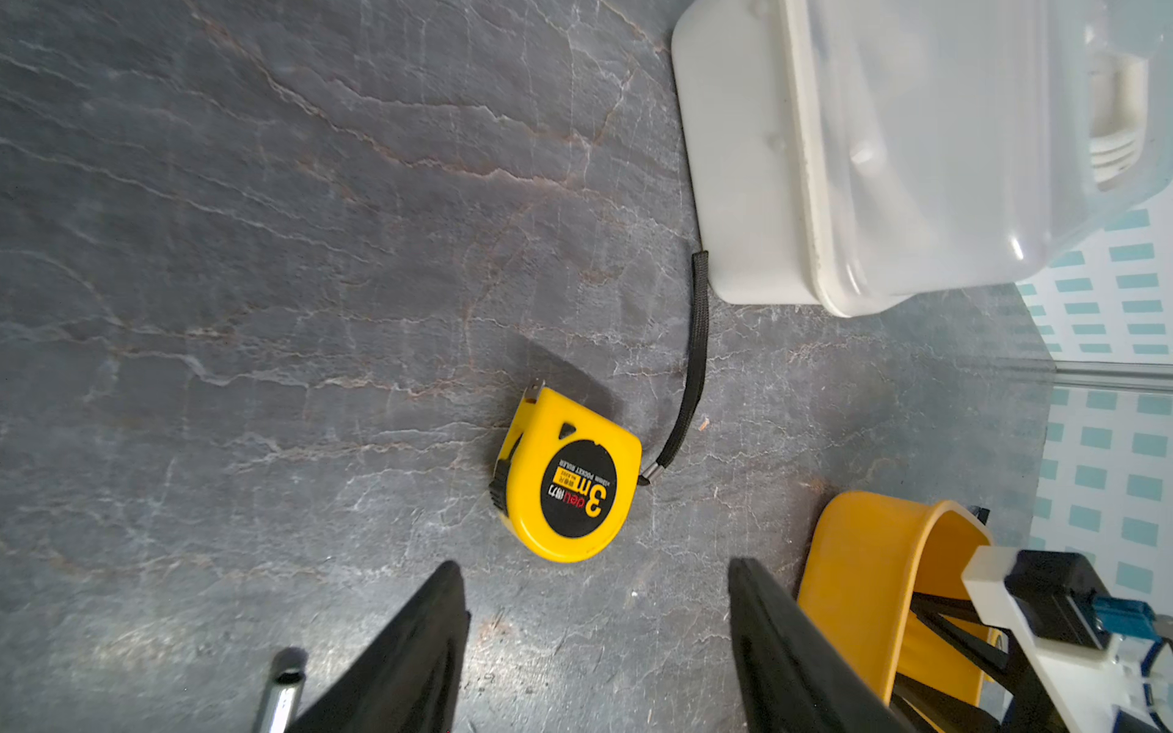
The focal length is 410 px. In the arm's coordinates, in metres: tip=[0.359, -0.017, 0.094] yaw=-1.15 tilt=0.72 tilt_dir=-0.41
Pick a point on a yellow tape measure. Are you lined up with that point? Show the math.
Yellow tape measure: pixel (568, 459)
Going straight down, the gripper lands at: (501, 508)
Error right in the picture ≈ 0.025 m
Error up in the picture ≈ 0.014 m
Picture right, in the arm's axes = (cos(yaw), sin(yaw)) = (cos(-1.15), sin(-1.15)) = (0.408, -0.913)
Picture up, in the arm's axes = (-sin(yaw), cos(yaw)) = (0.913, 0.408)
Move = error right * picture right + error up * picture up = 0.025 * (0.408, -0.913) + 0.014 * (0.913, 0.408) = (0.023, -0.017) m
Goal = tip + move = (0.359, -0.017) + (0.023, -0.017) = (0.382, -0.034) m
Length of the move = sqrt(0.023^2 + (-0.017)^2) = 0.029 m
Lined up (within 0.02 m)? 0.029 >= 0.02, so no
